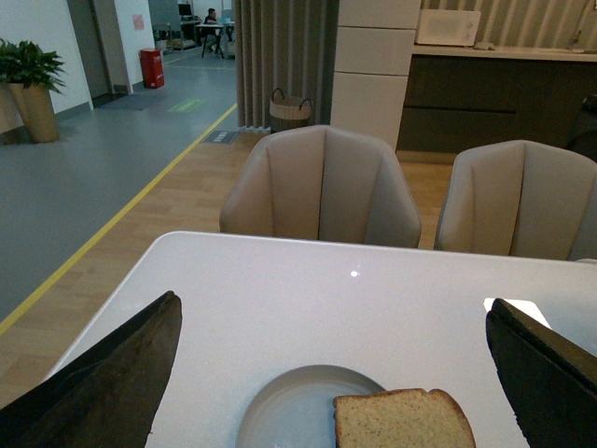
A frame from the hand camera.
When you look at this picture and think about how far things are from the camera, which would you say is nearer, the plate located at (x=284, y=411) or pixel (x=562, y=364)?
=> pixel (x=562, y=364)
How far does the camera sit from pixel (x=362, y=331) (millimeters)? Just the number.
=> 582
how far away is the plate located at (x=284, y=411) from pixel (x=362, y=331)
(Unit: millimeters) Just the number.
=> 186
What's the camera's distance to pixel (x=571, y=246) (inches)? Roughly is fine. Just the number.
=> 36
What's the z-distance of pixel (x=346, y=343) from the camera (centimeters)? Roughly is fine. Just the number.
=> 56
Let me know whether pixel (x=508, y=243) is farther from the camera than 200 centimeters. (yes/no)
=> No.
